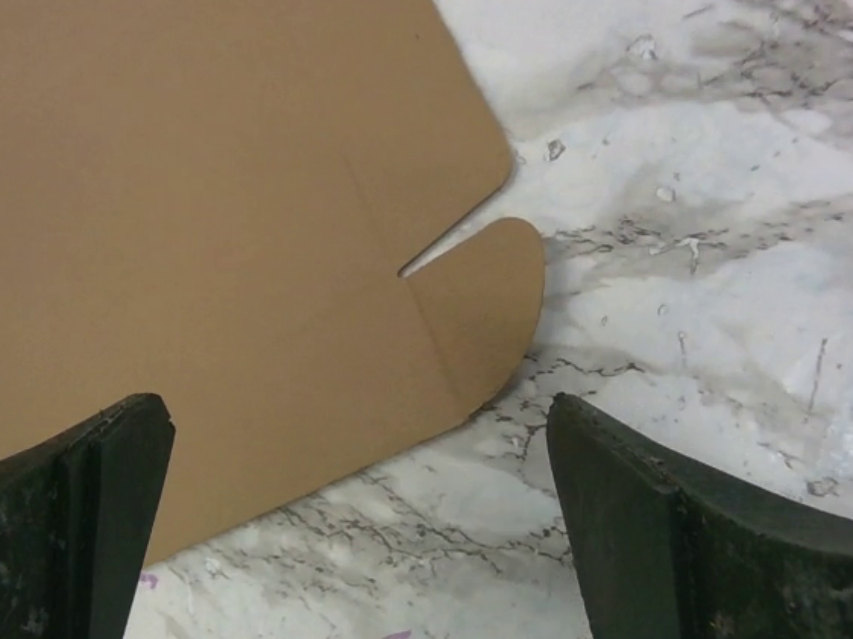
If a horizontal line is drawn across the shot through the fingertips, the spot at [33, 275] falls above it.
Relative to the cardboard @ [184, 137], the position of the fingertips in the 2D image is lower.
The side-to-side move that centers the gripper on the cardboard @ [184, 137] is 8.4 centimeters left.
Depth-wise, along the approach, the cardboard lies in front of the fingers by 17.8 centimeters.
